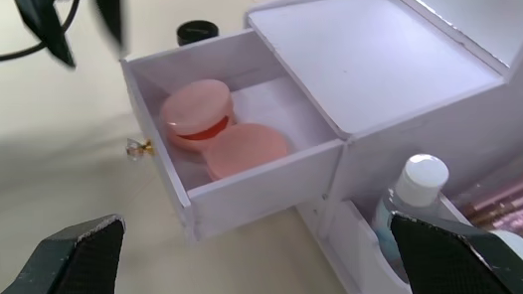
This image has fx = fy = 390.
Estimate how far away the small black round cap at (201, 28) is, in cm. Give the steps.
True span ≈ 5.0 cm
Opposite edges: (177, 35), (216, 25)
Apparent span = √((216 - 177)² + (35 - 25)²) = 40 px
Depth = focal length × true span / apparent span = 390 × 5.0 / 40 = 48.8 cm
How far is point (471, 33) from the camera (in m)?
0.279
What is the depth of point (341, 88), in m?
0.254
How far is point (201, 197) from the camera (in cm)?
20.9
